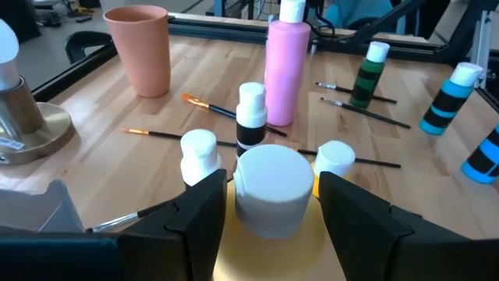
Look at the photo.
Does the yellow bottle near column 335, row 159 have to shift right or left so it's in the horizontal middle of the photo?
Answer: left
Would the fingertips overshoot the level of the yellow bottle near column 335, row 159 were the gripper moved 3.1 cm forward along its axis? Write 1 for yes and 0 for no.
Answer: 0
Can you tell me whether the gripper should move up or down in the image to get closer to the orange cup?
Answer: up
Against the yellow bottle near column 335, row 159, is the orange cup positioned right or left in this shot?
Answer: left
